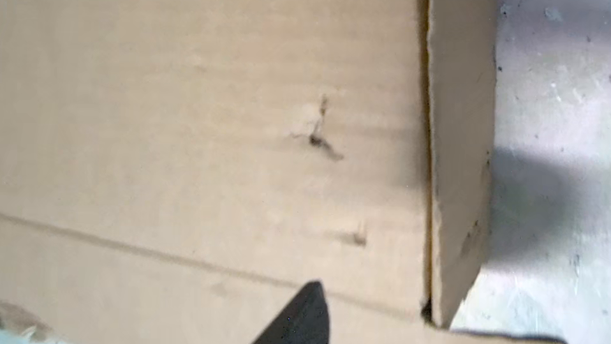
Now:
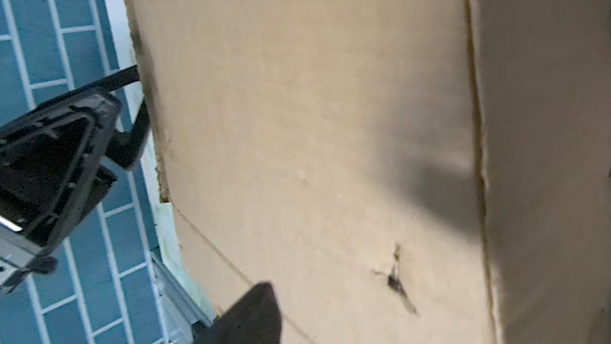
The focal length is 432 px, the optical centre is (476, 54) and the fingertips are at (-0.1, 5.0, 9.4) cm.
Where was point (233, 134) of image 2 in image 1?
[70, 44]
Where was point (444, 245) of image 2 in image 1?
[382, 77]
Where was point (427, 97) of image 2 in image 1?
out of view
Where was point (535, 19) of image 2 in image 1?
out of view
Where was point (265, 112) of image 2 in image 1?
[139, 1]
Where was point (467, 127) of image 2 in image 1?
out of view
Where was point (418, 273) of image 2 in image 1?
[349, 116]
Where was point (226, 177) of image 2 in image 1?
[48, 108]
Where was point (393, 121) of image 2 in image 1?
out of view
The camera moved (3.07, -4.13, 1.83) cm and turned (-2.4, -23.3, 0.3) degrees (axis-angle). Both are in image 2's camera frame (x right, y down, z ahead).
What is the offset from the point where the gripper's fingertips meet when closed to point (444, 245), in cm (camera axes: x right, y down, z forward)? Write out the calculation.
In image 1: (382, 77)
Lens distortion: small
Corrected for the turn = (382, 77) rotated by (2.4, 23.3, -0.3) degrees = (560, 59)
Disparity in y = 59 - 245 = -186 px
Pixels from centre = 59 - 54 = 5 px
Depth = (focal length · move down - pixels from centre · move ahead) / disparity = (432 · (-4.13) - 5 · 1.83) / (-186) = (-1784.16 - 9.15) / (-186) = -1793.31 / (-186) = 9.6 cm
Right of the camera ≈ -0.7 cm
Down from the camera ≈ 4.0 cm
Offset = (right, down, depth) - fingertips = (-0.7, 4.0, 9.6) - (-0.1, 5.0, 9.4) = (-0.6, -1.0, 0.2) cm
Would the fingertips close on that exact spot? maybe
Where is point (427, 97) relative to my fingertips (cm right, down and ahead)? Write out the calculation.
In image 1: out of view, so can't triangulate
Estimated depth ≈ 9.4 cm
Right of the camera = (x - centre x) · depth / focal length = (427 - 476) · 9.4 / 432 = -1.1 cm
Down from the camera = (y - centre y) · depth / focal length = (97 - 54) · 9.4 / 432 = 0.9 cm
Offset = (right, down, depth) - fingertips = (-1.1, 0.9, 9.4) - (-0.1, 5.0, 9.4) = (-1.0, -4.1, 0.0) cm
Would the fingertips close on that exact spot? no
